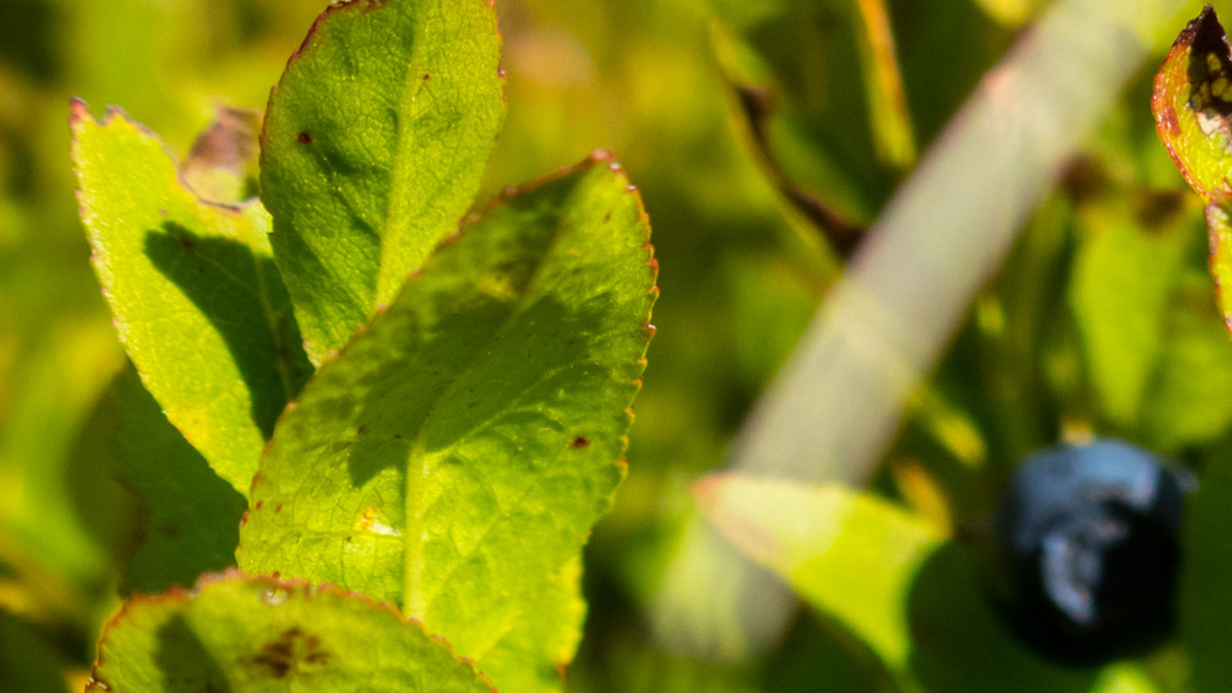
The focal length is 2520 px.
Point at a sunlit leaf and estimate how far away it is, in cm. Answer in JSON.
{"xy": [475, 433], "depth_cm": 6.9}
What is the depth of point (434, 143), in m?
0.068
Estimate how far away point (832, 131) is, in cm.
9.6
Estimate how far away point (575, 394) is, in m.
0.069
